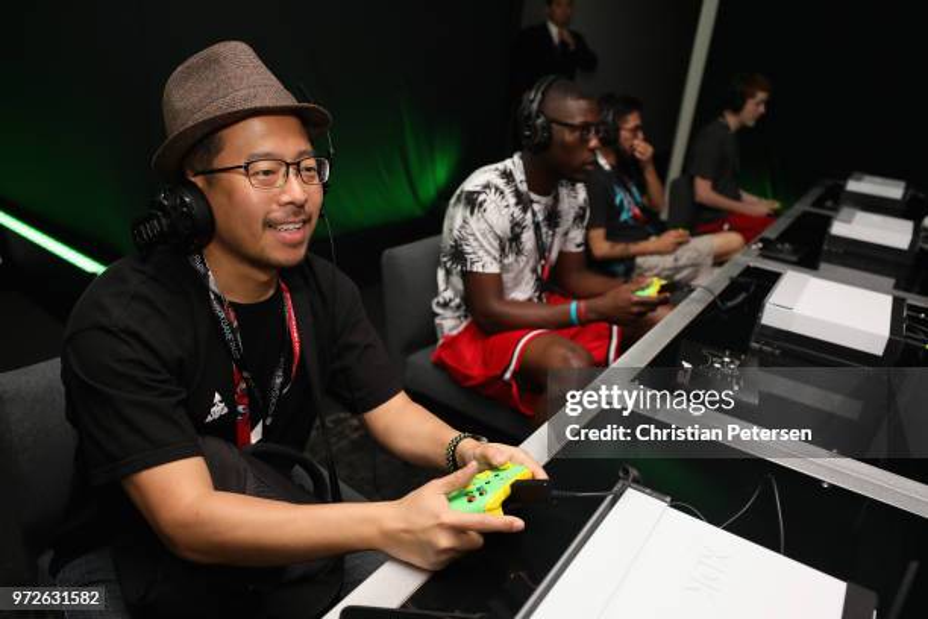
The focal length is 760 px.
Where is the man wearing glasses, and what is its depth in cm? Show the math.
Position in the image: (532, 263)
Edge pixels: (517, 408), (551, 78)
Span in the image = √((551 - 517)² + (408 - 78)²) = 332 px
Actual span ≈ 77.3 cm
Distance = focal length × actual span / span in the image = 760 × 77.3 / 332 = 177.0 cm
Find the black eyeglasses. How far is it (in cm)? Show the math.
Position in the image: (279, 172)
Edge pixels: (194, 173), (328, 170)
Span in the image = √((328 - 194)² + (173 - 170)²) = 134 px
Actual span ≈ 18.5 cm
Distance = focal length × actual span / span in the image = 760 × 18.5 / 134 = 104.9 cm
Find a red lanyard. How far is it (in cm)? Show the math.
Position in the image: (238, 357)
Edge pixels: (200, 255), (267, 424)
Span in the image = √((267 - 200)² + (424 - 255)²) = 182 px
Actual span ≈ 25.7 cm
Distance = focal length × actual span / span in the image = 760 × 25.7 / 182 = 107.3 cm
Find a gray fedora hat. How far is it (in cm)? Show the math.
Position in the image: (222, 100)
Edge pixels: (164, 119), (279, 82)
Span in the image = √((279 - 164)² + (119 - 82)²) = 121 px
Actual span ≈ 16.5 cm
Distance = focal length × actual span / span in the image = 760 × 16.5 / 121 = 103.6 cm
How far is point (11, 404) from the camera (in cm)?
105.2
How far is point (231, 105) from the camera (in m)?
1.008
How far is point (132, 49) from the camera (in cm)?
200.5
